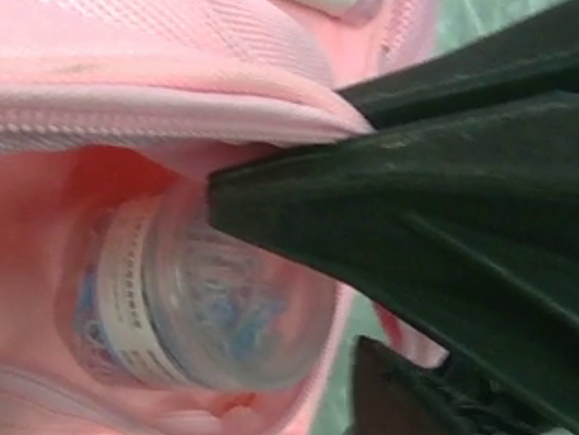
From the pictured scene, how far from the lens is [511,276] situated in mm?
124

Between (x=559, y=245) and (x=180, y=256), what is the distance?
0.090 meters

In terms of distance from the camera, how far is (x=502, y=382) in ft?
0.450

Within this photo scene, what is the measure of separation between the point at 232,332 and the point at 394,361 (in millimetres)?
69

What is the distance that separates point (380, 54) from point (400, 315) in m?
0.205

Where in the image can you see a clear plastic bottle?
[189, 310]

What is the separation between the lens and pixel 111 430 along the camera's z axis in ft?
0.722

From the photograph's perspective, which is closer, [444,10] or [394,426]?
[394,426]

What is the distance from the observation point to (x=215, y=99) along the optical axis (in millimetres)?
111

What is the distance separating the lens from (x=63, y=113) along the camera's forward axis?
101 mm

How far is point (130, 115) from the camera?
0.343 feet

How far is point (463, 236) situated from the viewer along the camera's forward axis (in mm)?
126

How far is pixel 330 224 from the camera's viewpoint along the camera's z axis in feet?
0.438

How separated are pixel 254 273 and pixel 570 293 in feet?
0.278

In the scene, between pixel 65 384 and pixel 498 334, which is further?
pixel 65 384

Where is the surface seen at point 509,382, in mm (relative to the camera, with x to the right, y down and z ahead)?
(36, 27, 137)

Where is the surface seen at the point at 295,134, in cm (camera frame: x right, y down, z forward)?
(0.0, -1.3, 12.3)

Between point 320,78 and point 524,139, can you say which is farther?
point 320,78
